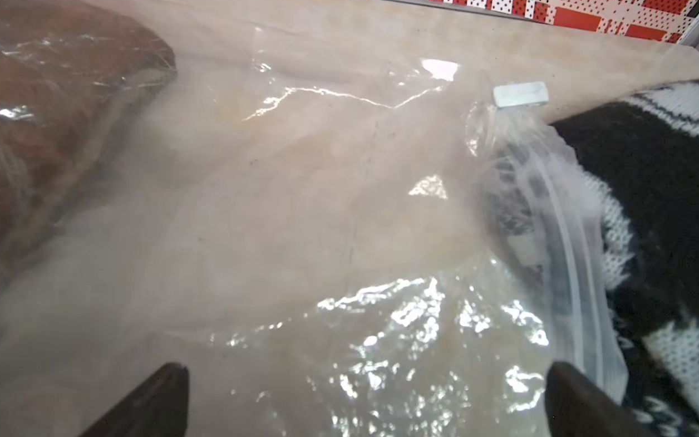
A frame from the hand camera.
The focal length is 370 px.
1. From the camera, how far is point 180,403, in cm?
About 10.0 cm from the camera.
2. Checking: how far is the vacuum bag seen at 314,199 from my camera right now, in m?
Roughly 0.195 m.
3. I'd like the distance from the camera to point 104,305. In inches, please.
That's 5.8 in.
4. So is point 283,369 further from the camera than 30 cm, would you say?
No.
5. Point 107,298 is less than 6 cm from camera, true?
No.
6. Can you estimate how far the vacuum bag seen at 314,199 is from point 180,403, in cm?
11.1 cm
